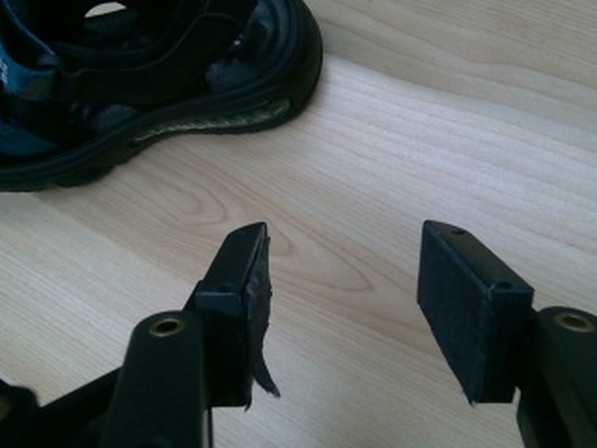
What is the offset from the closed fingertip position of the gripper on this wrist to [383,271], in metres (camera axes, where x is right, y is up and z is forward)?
(0.026, -0.015, 0.068)

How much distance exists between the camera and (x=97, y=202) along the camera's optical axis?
0.212 metres

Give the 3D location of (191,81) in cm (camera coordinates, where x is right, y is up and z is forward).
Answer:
(-4.4, 5.9, 16.8)

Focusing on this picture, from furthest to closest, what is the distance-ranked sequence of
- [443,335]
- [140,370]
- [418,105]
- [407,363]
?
[418,105] > [407,363] > [443,335] > [140,370]

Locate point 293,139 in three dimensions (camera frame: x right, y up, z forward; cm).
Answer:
(-0.2, 4.2, 20.2)

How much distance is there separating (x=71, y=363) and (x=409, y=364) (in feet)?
0.513

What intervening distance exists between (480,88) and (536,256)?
8.3cm

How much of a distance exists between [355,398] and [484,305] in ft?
0.382

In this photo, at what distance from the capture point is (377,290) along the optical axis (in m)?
0.179

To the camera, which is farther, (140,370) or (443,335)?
(443,335)

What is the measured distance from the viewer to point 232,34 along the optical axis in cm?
15.0

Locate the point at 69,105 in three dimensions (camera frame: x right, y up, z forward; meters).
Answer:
(-0.101, 0.053, 0.182)

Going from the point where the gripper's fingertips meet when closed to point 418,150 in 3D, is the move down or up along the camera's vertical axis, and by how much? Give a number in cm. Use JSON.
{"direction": "up", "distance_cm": 4.1}

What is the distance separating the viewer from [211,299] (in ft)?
0.238

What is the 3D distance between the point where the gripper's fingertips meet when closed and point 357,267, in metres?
0.073

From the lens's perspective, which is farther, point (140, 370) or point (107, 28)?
point (107, 28)

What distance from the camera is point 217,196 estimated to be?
20.2 cm

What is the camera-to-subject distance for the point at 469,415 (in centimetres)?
16.2

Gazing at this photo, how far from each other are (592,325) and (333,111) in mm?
158

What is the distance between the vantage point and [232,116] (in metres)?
0.191

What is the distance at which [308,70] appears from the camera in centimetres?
18.8

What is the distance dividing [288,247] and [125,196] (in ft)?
0.293

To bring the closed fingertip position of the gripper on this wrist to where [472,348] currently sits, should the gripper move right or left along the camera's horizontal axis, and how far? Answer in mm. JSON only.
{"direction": "right", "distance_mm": 20}

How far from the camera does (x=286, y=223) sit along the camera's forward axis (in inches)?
7.59

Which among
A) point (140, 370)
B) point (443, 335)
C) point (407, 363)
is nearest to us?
point (140, 370)

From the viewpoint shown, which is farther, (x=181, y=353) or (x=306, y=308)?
(x=306, y=308)

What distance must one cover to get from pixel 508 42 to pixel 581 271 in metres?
0.114
